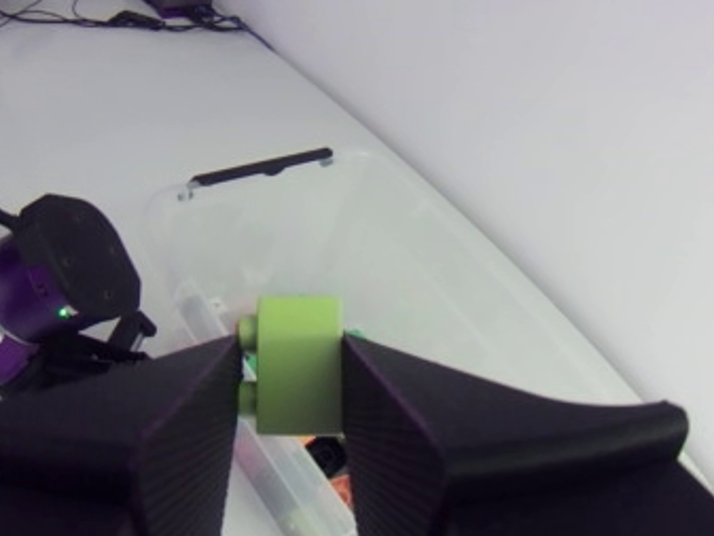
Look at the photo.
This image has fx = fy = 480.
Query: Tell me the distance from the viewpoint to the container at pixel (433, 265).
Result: ~13.5in
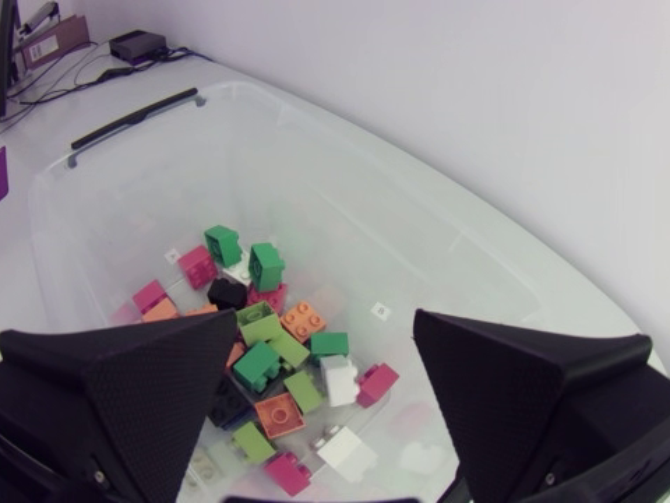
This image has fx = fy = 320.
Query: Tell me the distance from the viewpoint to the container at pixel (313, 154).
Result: ~8.3in
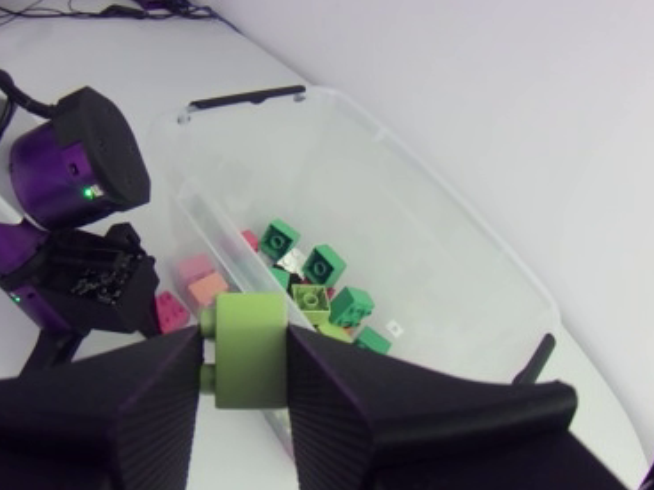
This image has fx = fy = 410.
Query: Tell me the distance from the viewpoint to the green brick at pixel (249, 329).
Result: ~4.0in
